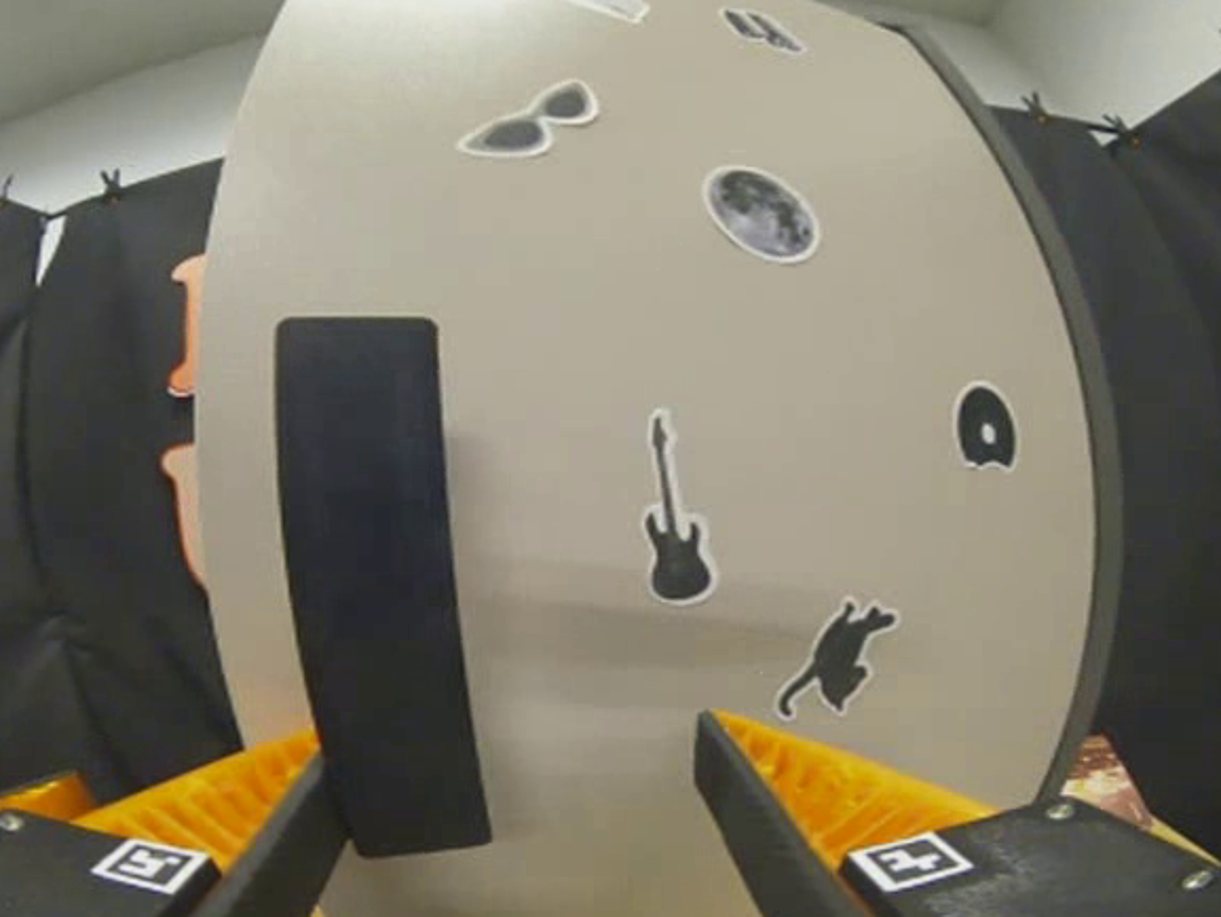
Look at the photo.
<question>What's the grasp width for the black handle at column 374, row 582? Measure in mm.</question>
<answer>33 mm</answer>
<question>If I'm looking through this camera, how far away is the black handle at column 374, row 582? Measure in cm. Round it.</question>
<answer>12 cm</answer>
